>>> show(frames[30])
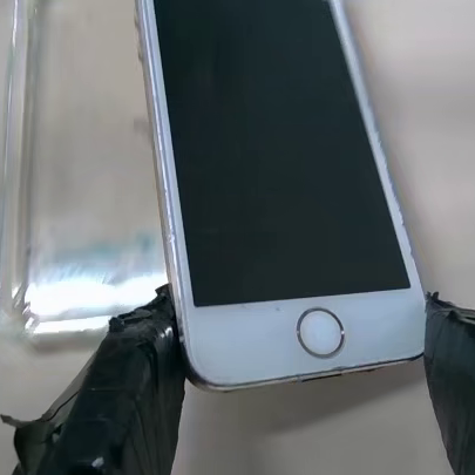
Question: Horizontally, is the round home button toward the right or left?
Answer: Right

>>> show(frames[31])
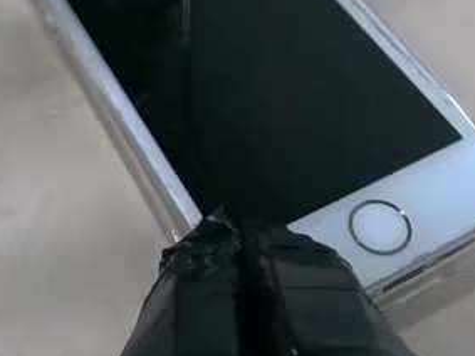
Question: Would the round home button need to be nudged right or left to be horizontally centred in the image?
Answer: Left

